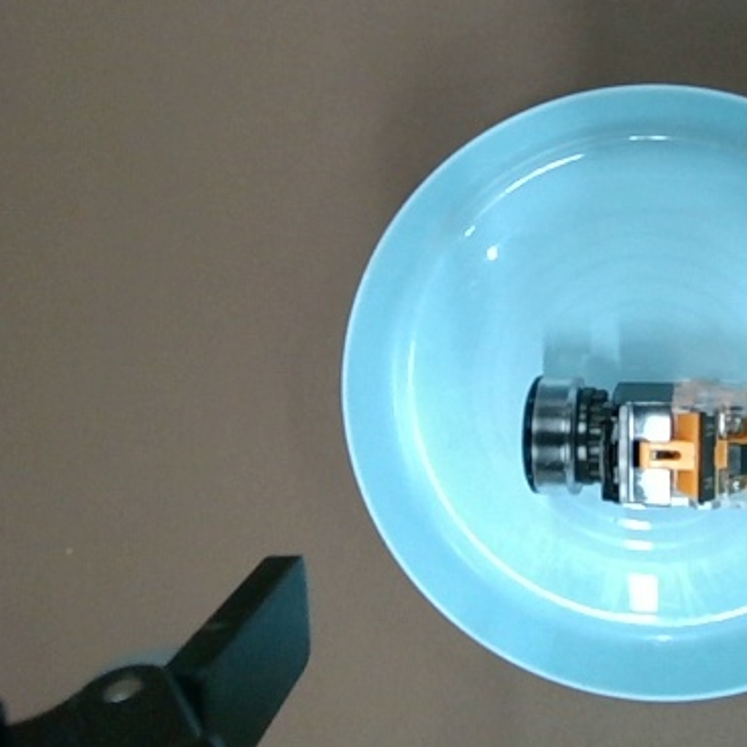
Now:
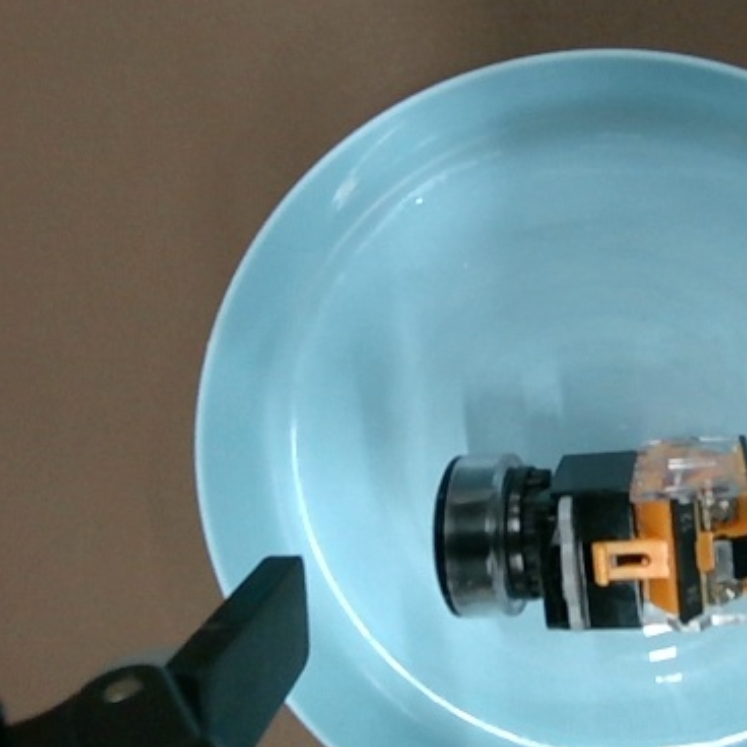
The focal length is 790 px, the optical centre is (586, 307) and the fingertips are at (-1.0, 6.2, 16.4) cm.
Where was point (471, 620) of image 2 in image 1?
[543, 495]
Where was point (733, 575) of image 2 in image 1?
[739, 471]
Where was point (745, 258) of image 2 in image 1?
out of view
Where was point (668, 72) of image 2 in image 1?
[720, 105]
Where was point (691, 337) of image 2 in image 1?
[719, 302]
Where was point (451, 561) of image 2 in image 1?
[536, 448]
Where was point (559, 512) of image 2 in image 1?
[620, 415]
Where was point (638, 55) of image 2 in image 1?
[698, 92]
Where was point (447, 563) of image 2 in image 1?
[533, 449]
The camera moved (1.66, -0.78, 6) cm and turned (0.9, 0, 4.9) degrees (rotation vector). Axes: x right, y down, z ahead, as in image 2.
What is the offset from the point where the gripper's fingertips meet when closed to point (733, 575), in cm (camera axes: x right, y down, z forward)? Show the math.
In image 1: (739, 471)
Lens distortion: small
Corrected for the turn = (739, 471) rotated by (-0.9, 0, -4.9) degrees = (754, 470)
Disparity in y = 470 - 575 = -105 px
Pixels from centre = 470 - 307 = 163 px
Depth = (focal length * move down - pixels from centre * move ahead) / disparity = (790 * (-0.78) - 163 * 6) / (-105) = (-616.2 - 978) / (-105) = -1594.2 / (-105) = 15.2 cm
Right of the camera = (x - centre x) * depth / focal length = (733 - 586) * 15.2 / 790 = 2.8 cm
Down from the camera = (y - centre y) * depth / focal length = (575 - 307) * 15.2 / 790 = 5.2 cm
Offset = (right, down, depth) - fingertips = (2.8, 5.2, 15.2) - (-1.0, 6.2, 16.4) = (3.8, -1.0, -1.2) cm
Between the fingers? maybe
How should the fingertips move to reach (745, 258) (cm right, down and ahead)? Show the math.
In image 1: out of view, so can't triangulate
Depth by eye: about 17.3 cm
Right of the camera = (x - centre x) * depth / focal length = (745 - 586) * 17.3 / 790 = 3.5 cm
Down from the camera = (y - centre y) * depth / focal length = (258 - 307) * 17.3 / 790 = -1.1 cm
Offset = (right, down, depth) - fingertips = (3.5, -1.1, 17.3) - (-1.0, 6.2, 16.4) = (4.5, -7.3, 0.9) cm
Between the fingers? no
